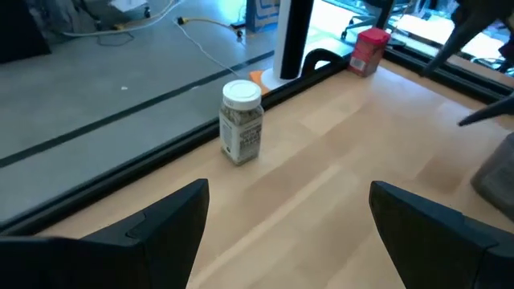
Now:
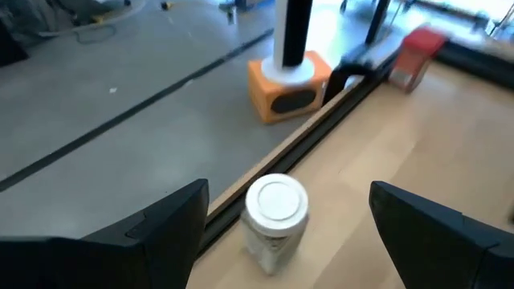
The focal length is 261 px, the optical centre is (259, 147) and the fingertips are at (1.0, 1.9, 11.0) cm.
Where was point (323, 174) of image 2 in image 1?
[286, 117]
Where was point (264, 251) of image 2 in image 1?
[232, 131]
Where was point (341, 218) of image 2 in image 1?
[294, 142]
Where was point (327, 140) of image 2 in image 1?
[294, 98]
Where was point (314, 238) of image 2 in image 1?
[273, 151]
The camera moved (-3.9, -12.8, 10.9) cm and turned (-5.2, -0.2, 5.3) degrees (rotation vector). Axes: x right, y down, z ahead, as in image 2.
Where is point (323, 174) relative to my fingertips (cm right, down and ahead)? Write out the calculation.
Match in image 1: (286, 117)
Lens distortion: small
Corrected for the turn = (286, 117) rotated by (5.2, 0.2, -5.3) degrees = (283, 90)
Disparity in y = 90 - 174 = -84 px
Pixels from centre = 90 - 147 = -57 px
Depth = (focal length * move down - pixels from centre * move ahead) / disparity = (261 * (-12.8) - (-57) * 10.9) / (-84) = (-3340.8 - (-621.3)) / (-84) = -2719.5 / (-84) = 32.4 cm
Right of the camera = (x - centre x) * depth / focal length = (323 - 259) * 32.4 / 261 = 7.9 cm
Down from the camera = (y - centre y) * depth / focal length = (174 - 147) * 32.4 / 261 = 3.4 cm
From the fingertips = (right, down, depth) - fingertips = (7.9, 3.4, 32.4) - (1.0, 1.9, 11.0) = (6.9, 1.5, 21.4) cm
Would closing now pinch that exact spot? no
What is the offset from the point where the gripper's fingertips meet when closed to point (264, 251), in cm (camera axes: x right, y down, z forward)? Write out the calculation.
Match in image 1: (232, 131)
Lens distortion: small
Corrected for the turn = (232, 131) rotated by (5.2, 0.2, -5.3) degrees = (230, 110)
Disparity in y = 110 - 251 = -141 px
Pixels from centre = 110 - 147 = -37 px
Depth = (focal length * move down - pixels from centre * move ahead) / disparity = (261 * (-12.8) - (-37) * 10.9) / (-141) = (-3340.8 - (-403.3)) / (-141) = -2937.5 / (-141) = 20.8 cm
Right of the camera = (x - centre x) * depth / focal length = (264 - 259) * 20.8 / 261 = 0.4 cm
Down from the camera = (y - centre y) * depth / focal length = (251 - 147) * 20.8 / 261 = 8.3 cm
From the fingertips = (right, down, depth) - fingertips = (0.4, 8.3, 20.8) - (1.0, 1.9, 11.0) = (-0.6, 6.4, 9.8) cm
Would closing now pinch that exact spot? no
